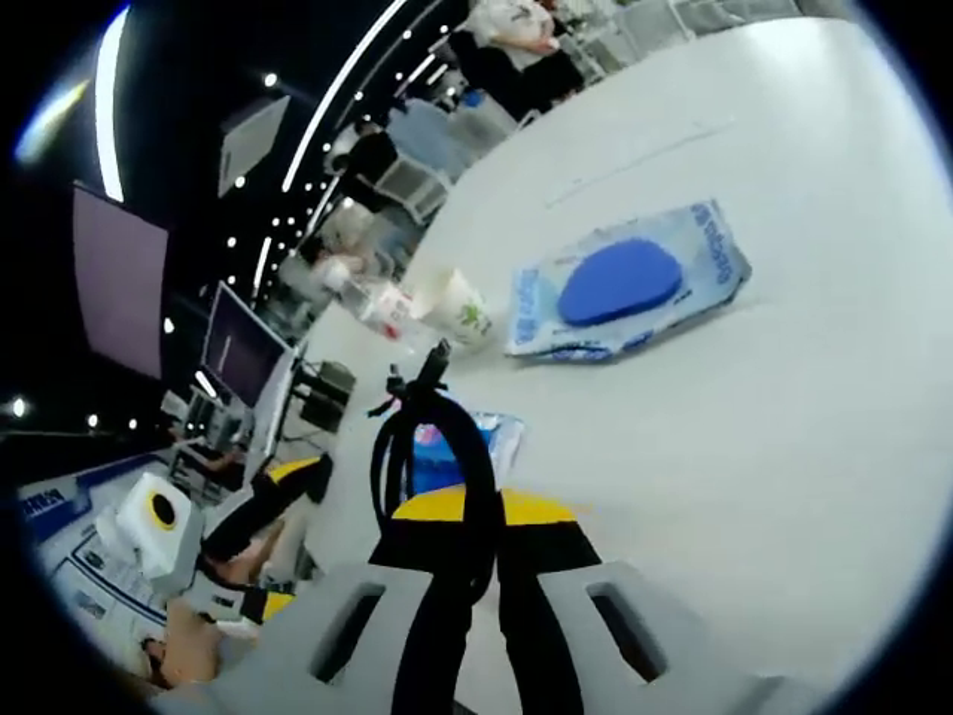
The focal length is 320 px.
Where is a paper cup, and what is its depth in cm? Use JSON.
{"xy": [448, 304], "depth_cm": 30.2}
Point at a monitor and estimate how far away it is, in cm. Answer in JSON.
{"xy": [243, 350], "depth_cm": 59.4}
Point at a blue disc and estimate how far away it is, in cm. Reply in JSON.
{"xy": [627, 279], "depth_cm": 22.5}
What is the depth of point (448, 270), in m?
0.322
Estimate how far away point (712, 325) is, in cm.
16.5
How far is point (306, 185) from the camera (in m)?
4.065
